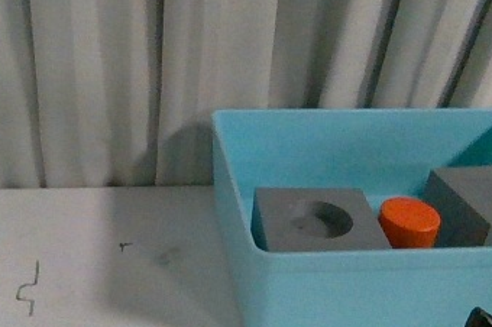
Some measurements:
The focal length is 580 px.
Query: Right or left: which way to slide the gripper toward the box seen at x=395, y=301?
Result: Right
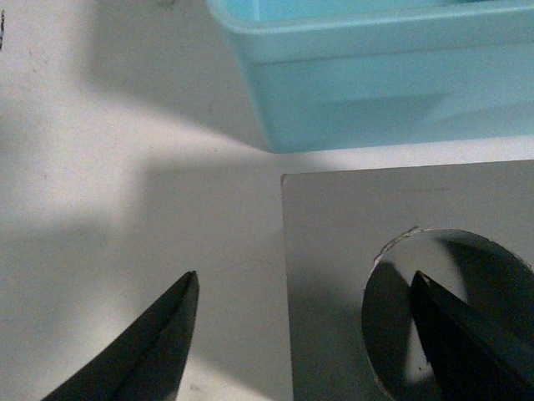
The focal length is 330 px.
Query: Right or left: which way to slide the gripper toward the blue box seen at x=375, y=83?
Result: Right
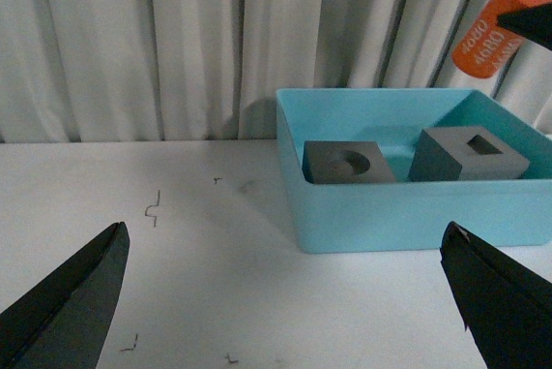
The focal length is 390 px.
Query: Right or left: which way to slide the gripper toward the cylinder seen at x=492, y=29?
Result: Right
